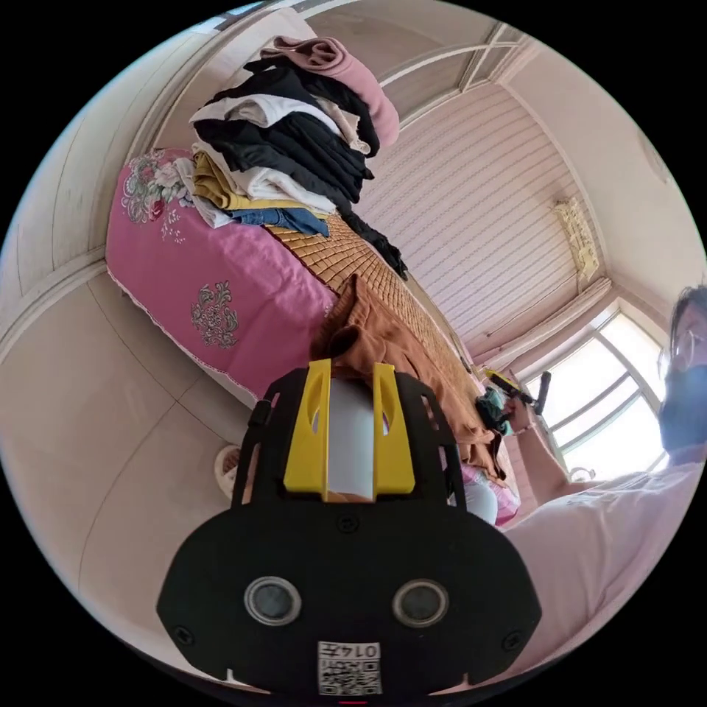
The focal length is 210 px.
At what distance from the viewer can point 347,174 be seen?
0.369 metres

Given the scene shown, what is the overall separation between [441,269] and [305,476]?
9.342 feet

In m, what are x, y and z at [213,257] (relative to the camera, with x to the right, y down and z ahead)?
(-0.285, -0.208, 0.328)

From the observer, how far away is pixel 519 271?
2120 millimetres

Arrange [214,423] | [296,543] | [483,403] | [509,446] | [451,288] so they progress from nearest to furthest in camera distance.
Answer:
[296,543] → [214,423] → [483,403] → [509,446] → [451,288]

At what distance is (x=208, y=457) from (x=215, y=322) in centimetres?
49.3

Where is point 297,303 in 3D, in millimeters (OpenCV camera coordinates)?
(-112, -113, 385)

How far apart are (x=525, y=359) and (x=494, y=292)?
1.096 m

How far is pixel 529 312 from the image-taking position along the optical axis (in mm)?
2386

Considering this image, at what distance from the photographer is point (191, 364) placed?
684 mm

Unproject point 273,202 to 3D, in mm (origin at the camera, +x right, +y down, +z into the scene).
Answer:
(-175, -337, 345)

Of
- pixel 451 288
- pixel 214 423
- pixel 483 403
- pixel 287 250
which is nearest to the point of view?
pixel 287 250

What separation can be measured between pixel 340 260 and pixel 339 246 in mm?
149

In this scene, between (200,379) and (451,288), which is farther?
(451,288)

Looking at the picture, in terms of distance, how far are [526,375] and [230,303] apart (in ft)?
11.420

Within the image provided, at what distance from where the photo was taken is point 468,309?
2618mm

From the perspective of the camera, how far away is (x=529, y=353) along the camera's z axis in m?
2.428

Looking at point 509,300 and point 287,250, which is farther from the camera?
point 509,300

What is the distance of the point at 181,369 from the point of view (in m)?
0.642

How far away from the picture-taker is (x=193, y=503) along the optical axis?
0.436 meters

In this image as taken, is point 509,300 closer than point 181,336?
No

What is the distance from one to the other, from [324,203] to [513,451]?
2.752 metres

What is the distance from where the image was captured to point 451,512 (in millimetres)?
47
